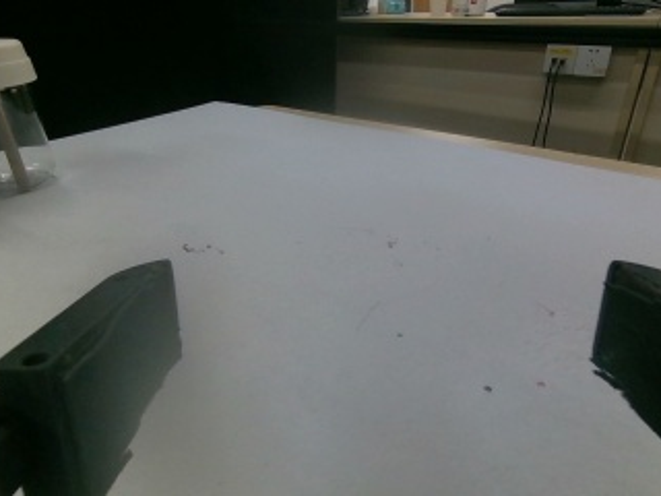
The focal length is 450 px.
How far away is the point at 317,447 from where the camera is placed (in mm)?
160

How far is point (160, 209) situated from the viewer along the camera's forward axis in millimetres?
348

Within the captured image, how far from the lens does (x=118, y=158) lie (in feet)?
1.551

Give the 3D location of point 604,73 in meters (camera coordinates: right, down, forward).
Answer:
(0.780, -0.498, 1.246)

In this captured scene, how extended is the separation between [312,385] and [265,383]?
0.065 feet

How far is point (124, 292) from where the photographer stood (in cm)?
7.2

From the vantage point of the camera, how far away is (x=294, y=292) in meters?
0.245

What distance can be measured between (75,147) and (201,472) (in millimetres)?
469

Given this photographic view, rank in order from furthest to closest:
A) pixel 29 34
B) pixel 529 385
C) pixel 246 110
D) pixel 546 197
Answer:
pixel 29 34
pixel 246 110
pixel 546 197
pixel 529 385

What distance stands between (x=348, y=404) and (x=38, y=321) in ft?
0.547

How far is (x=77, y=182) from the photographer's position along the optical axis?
41.0cm

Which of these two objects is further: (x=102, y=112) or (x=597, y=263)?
(x=102, y=112)

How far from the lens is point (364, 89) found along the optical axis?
172.4cm

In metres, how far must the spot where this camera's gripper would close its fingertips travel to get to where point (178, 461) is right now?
0.105

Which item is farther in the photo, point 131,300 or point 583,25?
point 583,25

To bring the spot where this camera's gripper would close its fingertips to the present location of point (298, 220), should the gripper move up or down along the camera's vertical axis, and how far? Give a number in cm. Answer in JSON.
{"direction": "up", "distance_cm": 2.6}

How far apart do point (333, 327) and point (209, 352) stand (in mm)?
58

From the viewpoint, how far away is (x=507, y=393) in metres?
0.177

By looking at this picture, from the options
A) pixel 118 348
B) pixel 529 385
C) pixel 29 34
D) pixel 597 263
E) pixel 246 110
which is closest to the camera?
pixel 118 348

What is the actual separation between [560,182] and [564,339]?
0.212 m

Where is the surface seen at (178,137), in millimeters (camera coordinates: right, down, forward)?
(-179, -131, 535)

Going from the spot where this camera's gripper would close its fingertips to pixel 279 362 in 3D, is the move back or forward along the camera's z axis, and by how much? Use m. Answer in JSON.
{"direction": "forward", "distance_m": 0.086}

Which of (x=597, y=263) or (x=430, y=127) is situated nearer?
(x=597, y=263)

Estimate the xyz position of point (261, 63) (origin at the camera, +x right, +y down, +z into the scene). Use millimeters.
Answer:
(-178, -478, 1162)

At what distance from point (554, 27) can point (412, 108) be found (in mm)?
524

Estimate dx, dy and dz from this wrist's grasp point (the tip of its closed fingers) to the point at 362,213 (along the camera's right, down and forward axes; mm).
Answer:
(11, -31, 218)

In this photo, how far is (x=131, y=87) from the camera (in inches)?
34.92
